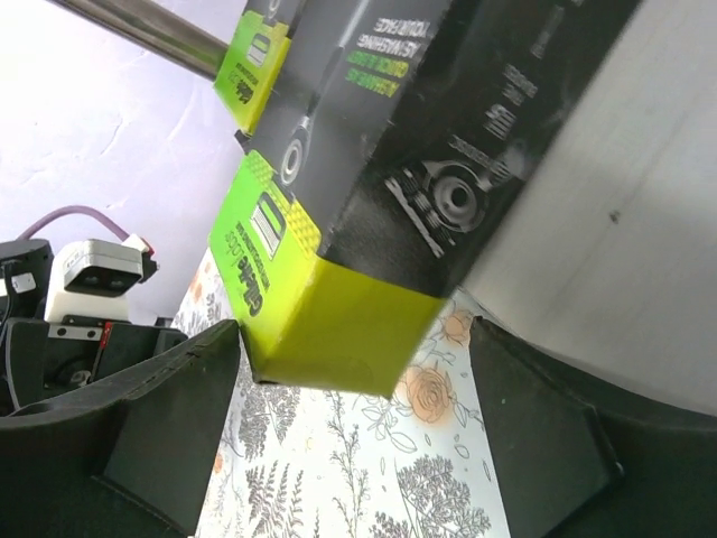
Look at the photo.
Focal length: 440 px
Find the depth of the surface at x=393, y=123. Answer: 0.106 metres
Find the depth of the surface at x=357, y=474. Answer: 0.256 metres
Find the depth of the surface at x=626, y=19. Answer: 0.115 metres
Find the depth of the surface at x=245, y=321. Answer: 0.147 metres
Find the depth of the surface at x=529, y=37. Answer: 0.107 metres
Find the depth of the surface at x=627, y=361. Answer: 0.099 metres
